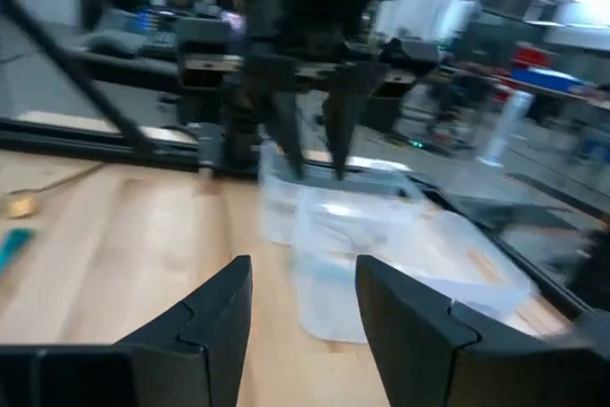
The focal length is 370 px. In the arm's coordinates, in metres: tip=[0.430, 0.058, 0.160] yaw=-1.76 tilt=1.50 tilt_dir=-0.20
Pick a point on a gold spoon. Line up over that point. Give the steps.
Gold spoon: pixel (17, 204)
Going straight down, the gripper lands: below the picture
Error right in the picture ≈ -0.258 m
Error up in the picture ≈ 0.256 m
Picture right, in the arm's axes = (cos(yaw), sin(yaw)) = (cos(-1.76), sin(-1.76)) = (-0.188, -0.982)
Picture up, in the arm's axes = (-sin(yaw), cos(yaw)) = (0.982, -0.188)
Move = error right × picture right + error up × picture up = -0.258 × (-0.188, -0.982) + 0.256 × (0.982, -0.188) = (0.300, 0.205) m
Target = tip + move = (0.430, 0.058) + (0.300, 0.205) = (0.730, 0.263) m
Length of the move = √(0.300² + 0.205²) = 0.363 m
Lined up already (within 0.02 m)? 0.363 ≥ 0.02, so no
